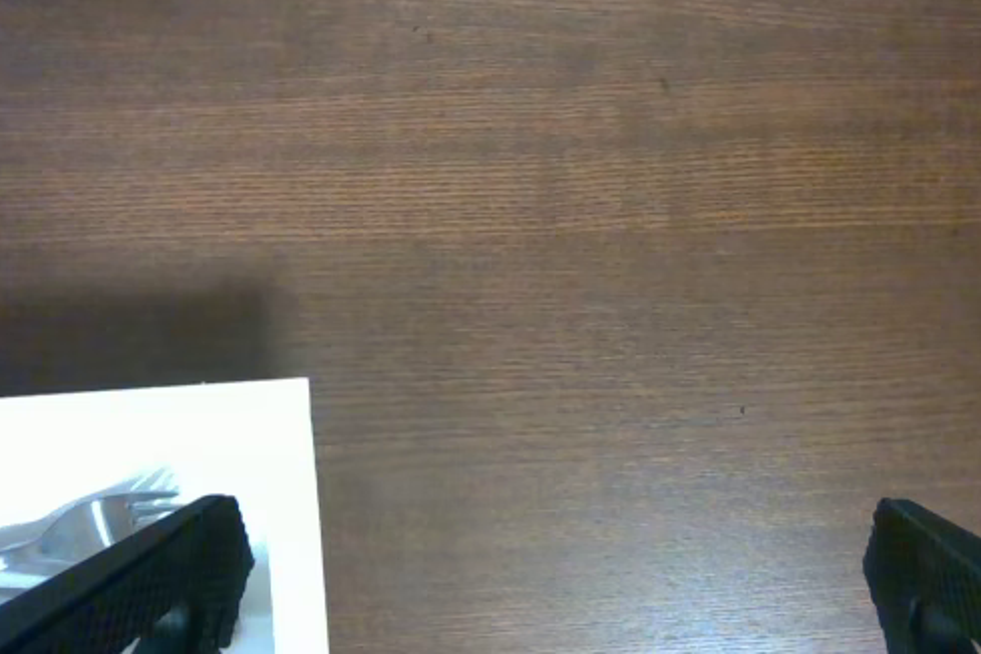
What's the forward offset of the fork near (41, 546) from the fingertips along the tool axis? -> 0.125 m
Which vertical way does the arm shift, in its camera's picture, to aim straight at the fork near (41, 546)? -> Down
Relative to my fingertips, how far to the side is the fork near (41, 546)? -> Left 0.212 m
